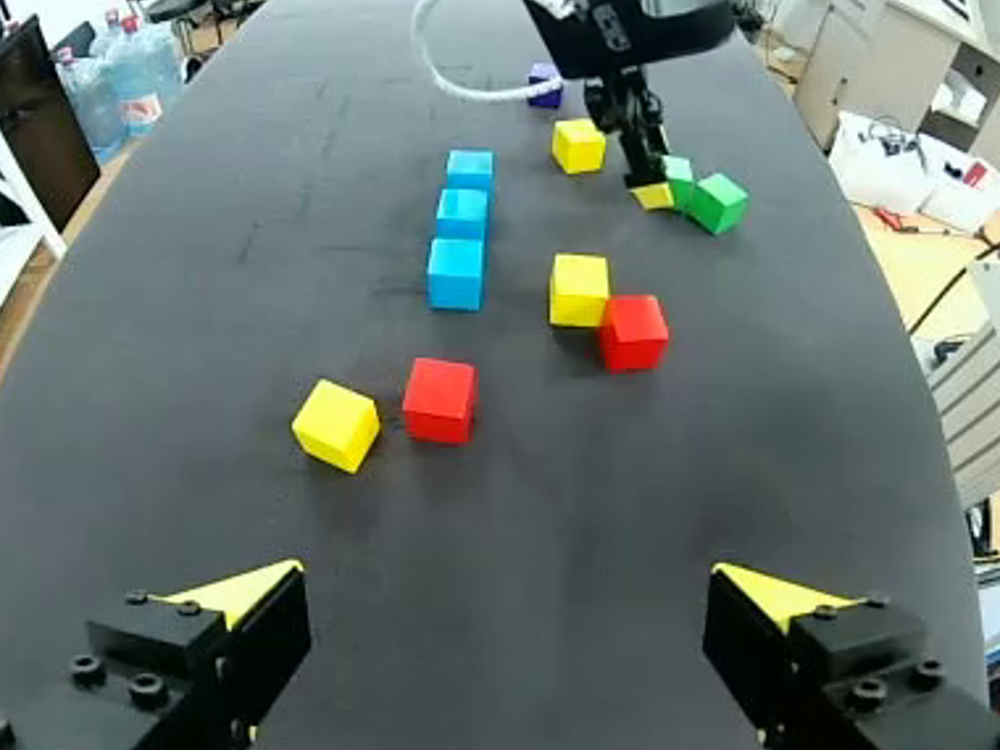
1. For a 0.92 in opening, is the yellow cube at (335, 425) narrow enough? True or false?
false
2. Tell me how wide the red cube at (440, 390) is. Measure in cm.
3.2
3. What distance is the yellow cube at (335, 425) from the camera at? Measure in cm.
25.5
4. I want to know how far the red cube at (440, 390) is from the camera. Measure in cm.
26.8
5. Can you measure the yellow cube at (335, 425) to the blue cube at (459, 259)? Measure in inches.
4.8
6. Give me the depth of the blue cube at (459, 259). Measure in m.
0.315
